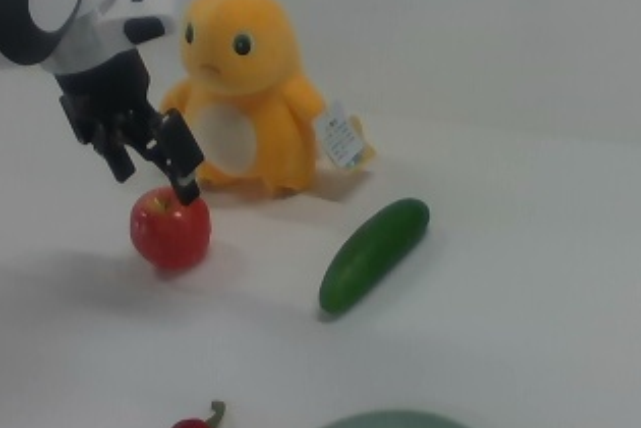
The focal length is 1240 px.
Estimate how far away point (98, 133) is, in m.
1.134
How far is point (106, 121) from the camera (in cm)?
111.8
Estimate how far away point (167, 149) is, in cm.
108.0
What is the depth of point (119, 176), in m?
1.192
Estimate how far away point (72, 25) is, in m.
1.008
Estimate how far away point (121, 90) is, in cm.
106.5
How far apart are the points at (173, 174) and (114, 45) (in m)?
0.137
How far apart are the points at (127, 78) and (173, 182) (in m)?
0.110
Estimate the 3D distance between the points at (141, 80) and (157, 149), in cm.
6.6
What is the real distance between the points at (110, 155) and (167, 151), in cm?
11.7
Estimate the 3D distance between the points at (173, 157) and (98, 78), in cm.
9.6
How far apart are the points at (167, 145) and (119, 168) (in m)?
0.132
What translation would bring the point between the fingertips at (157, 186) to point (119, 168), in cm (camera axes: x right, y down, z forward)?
-4.0, -1.7, 1.5
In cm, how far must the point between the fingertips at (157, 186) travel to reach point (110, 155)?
5.4
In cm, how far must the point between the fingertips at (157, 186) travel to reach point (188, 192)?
5.9
